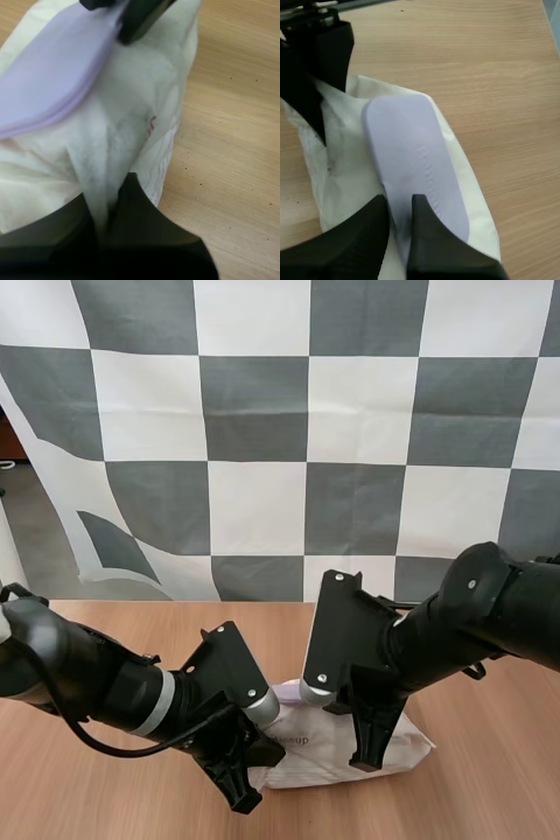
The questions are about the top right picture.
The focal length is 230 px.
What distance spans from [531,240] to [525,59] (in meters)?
0.231

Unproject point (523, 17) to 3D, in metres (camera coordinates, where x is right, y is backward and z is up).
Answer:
(0.149, -0.322, 0.178)

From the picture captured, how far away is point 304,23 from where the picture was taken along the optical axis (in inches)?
4.14

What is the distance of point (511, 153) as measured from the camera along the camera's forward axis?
0.265m

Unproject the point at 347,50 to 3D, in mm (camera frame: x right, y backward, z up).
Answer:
(-39, -123, 48)

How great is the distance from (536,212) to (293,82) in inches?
10.62

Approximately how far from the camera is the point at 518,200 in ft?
0.829

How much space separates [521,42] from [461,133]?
174 millimetres

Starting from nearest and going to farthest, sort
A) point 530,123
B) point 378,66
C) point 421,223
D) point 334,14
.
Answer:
1. point 421,223
2. point 334,14
3. point 378,66
4. point 530,123

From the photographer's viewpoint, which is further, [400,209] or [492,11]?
[492,11]

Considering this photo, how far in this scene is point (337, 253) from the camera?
0.060 meters

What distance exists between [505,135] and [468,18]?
0.158 metres

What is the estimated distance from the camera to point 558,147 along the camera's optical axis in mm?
292

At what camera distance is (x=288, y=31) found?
112 millimetres

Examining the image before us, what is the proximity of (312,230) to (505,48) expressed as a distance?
0.992ft

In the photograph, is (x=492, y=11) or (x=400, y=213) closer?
(x=400, y=213)

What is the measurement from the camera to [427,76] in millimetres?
251

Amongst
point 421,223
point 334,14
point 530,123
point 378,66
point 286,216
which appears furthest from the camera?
point 530,123

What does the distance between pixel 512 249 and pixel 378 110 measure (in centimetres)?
21.1

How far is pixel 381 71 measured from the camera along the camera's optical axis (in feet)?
0.770

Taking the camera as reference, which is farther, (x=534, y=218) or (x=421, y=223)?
(x=534, y=218)

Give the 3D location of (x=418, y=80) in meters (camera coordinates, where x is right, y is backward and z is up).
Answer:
(-0.001, -0.246, 0.064)

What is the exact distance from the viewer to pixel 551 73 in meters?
0.317
